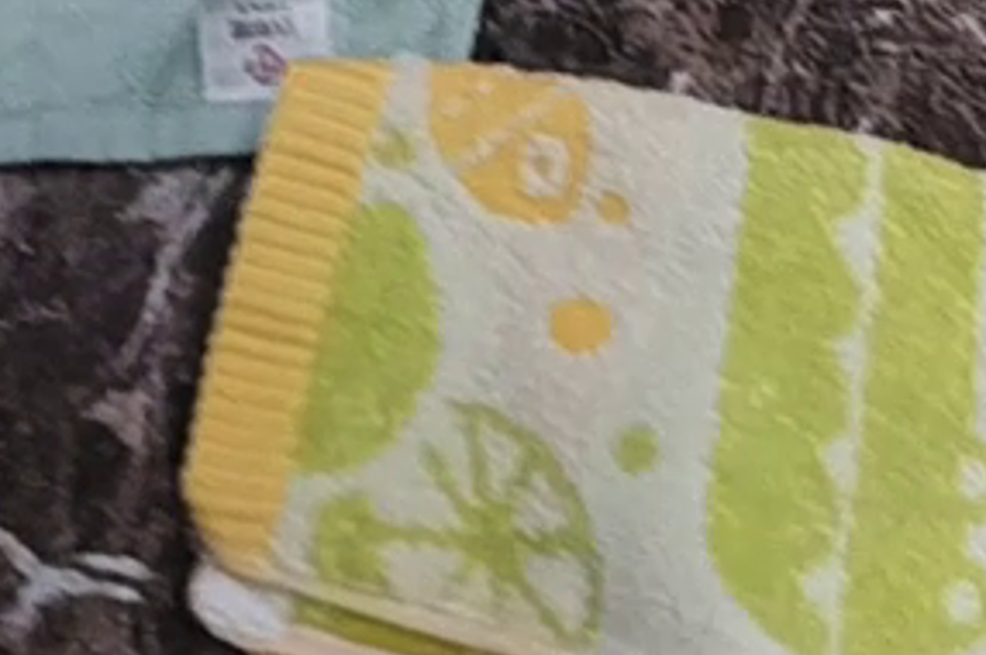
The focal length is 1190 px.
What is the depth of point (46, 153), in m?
0.27
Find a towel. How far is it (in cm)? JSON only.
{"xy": [653, 439], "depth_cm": 19.8}
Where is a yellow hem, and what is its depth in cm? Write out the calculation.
Location: (263, 349)
Opposite edges: (217, 552), (335, 63)
Apparent size = sqrt((335 - 217)^2 + (552 - 63)^2) = 503 px
Actual size ≈ 9.4 cm
Depth = focal length * actual size / apparent size = 1190 * 9.4 / 503 = 22.2 cm
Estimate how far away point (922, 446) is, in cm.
19.5
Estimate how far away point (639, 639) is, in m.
0.19
